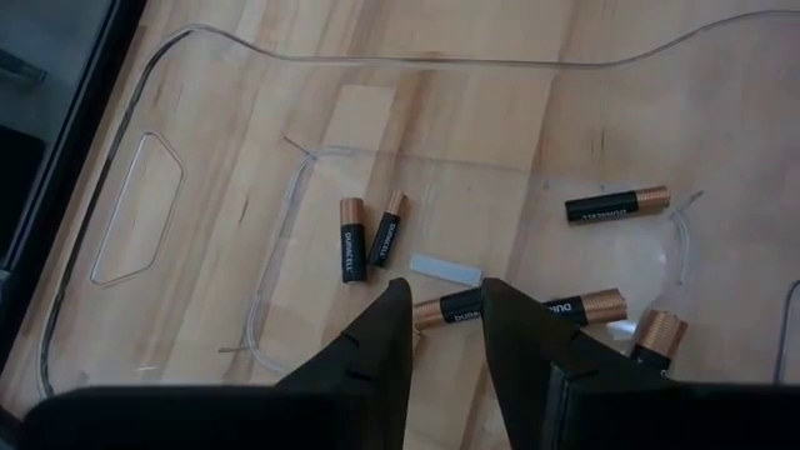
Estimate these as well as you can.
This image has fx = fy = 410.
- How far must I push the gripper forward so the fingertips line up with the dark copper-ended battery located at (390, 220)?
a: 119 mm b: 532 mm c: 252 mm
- a
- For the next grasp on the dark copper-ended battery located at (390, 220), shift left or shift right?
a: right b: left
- b
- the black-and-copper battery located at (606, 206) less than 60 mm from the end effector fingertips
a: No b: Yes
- a
